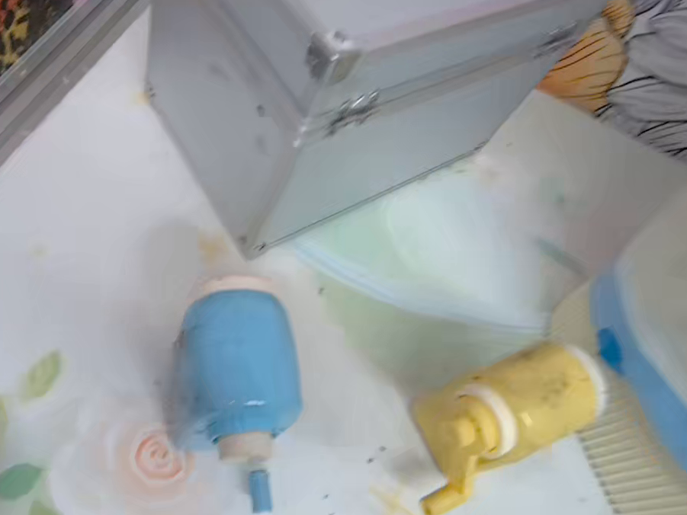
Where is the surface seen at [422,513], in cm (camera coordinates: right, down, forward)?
(4.4, 14.4, 31.9)

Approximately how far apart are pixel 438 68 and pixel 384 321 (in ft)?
0.518

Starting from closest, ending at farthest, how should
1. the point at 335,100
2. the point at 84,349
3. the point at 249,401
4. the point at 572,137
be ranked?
the point at 249,401 < the point at 335,100 < the point at 84,349 < the point at 572,137

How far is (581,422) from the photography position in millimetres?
296

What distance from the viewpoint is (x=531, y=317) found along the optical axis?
429mm

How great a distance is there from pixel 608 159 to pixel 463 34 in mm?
330

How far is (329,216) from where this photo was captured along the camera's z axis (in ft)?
1.279

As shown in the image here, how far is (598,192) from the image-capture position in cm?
53.4

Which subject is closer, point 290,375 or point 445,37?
point 290,375

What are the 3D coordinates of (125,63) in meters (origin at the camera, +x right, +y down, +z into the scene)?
(-0.181, -0.151, 0.402)

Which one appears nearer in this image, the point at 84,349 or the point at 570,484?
the point at 84,349

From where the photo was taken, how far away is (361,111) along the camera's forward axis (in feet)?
0.930

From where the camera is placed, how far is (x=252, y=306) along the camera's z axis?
0.244m

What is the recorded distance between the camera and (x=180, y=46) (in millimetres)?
324

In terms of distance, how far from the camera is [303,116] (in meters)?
0.255

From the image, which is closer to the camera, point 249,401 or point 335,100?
point 249,401

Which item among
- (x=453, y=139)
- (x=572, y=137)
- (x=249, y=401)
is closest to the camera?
(x=249, y=401)

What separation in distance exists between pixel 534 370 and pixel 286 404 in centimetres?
13.4

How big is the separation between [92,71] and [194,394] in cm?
29.0

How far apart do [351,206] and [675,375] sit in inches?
8.34

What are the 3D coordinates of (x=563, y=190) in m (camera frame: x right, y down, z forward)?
(0.189, -0.055, 0.519)

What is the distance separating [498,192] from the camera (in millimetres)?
486

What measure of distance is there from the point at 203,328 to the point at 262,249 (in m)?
0.126
